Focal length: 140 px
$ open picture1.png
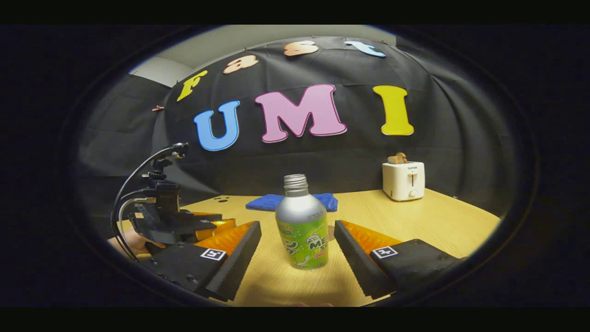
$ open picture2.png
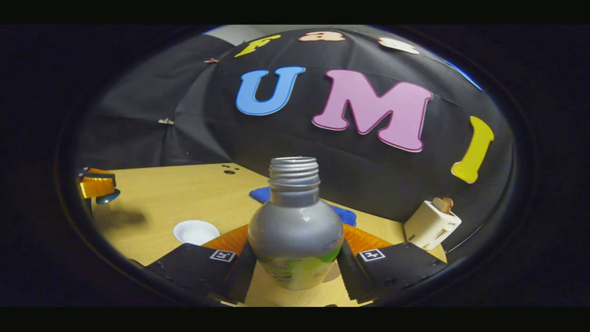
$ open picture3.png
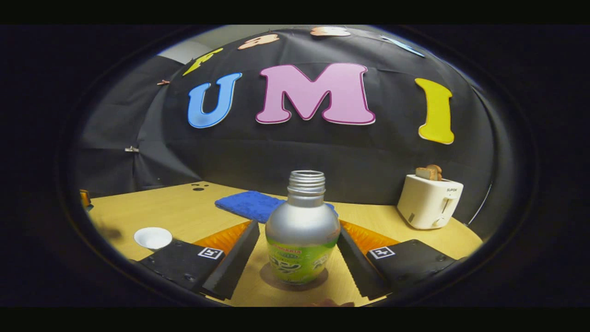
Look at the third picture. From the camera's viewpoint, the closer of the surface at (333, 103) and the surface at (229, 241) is the surface at (229, 241).
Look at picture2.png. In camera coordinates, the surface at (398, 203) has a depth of 40 centimeters.
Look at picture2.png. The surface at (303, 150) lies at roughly 48 centimeters from the camera.
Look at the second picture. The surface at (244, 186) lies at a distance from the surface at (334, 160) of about 32 centimeters.
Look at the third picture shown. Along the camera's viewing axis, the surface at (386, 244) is 8 centimeters out.
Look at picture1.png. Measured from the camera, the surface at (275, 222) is 39 centimeters away.
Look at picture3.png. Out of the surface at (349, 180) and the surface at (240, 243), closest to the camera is the surface at (240, 243).
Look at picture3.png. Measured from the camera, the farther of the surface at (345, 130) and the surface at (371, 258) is the surface at (345, 130).
